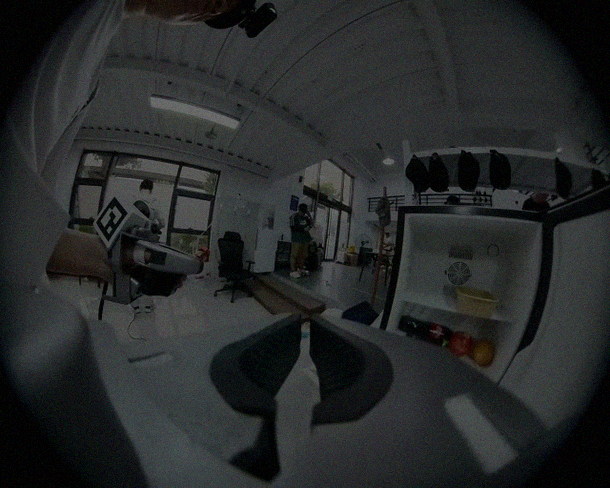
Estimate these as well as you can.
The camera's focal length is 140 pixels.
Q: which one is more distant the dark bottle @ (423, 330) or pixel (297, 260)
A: Pixel (297, 260)
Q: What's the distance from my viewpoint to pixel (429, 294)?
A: 1.3 ft
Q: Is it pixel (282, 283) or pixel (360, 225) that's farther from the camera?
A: Pixel (360, 225)
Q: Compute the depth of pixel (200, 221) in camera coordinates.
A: 9.2 ft
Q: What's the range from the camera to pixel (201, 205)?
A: 9.2 ft
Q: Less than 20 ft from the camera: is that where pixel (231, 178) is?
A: Yes
